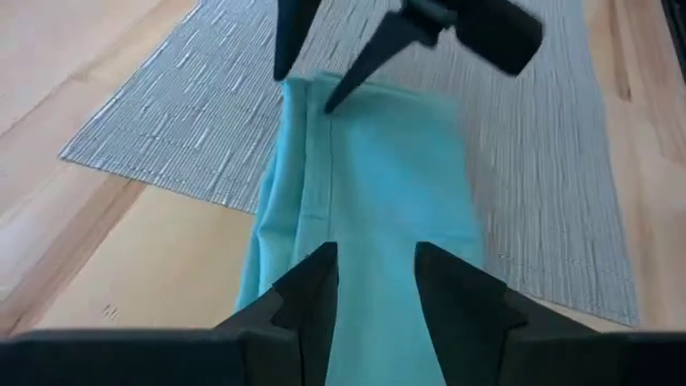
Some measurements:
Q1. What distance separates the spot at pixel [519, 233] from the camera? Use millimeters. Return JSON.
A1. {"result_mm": 236}

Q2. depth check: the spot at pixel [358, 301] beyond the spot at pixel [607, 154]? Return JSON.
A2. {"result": false}

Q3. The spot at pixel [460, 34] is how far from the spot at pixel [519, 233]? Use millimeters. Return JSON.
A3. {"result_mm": 137}

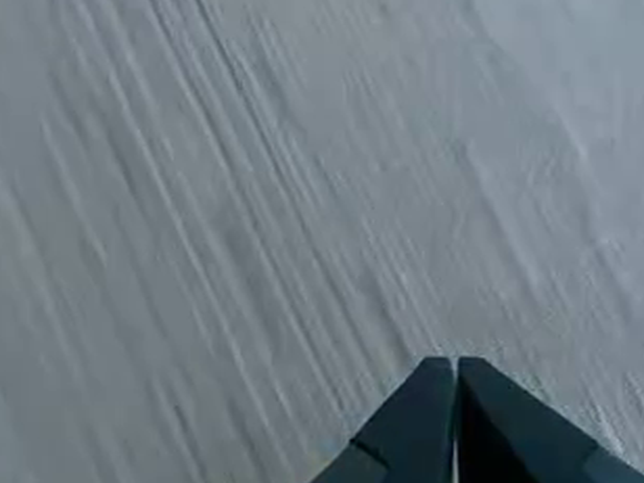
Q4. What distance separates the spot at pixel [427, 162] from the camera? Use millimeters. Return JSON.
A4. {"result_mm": 131}

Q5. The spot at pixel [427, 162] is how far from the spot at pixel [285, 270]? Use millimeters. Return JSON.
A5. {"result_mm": 34}

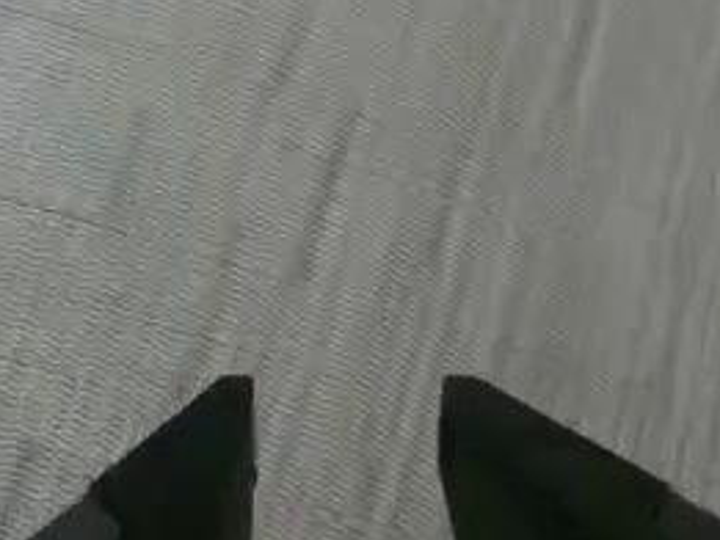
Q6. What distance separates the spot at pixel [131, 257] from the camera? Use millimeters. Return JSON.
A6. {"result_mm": 149}

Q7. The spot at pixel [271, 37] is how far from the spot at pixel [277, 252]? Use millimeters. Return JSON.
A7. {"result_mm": 39}

